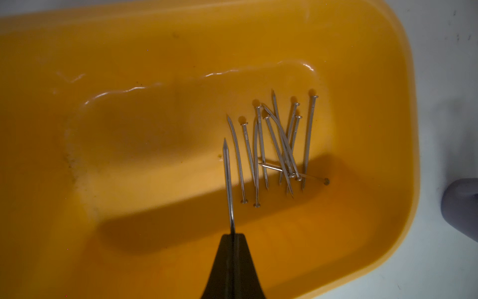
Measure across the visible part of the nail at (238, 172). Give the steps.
Physical size ≈ 7.1 cm
Edge pixels: (230, 120), (244, 203)
Apparent size = √((244 - 230)² + (203 - 120)²) = 84 px
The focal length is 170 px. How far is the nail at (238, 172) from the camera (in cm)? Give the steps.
Distance from the camera = focal length · physical size / apparent size = 170 · 7.1 / 84 = 14.4 cm
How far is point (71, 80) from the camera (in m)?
0.103
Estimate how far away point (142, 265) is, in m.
0.140
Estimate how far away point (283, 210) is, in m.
0.162
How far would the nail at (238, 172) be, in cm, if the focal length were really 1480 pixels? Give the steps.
Distance from the camera = focal length · physical size / apparent size = 1480 · 7.1 / 84 = 125.1 cm
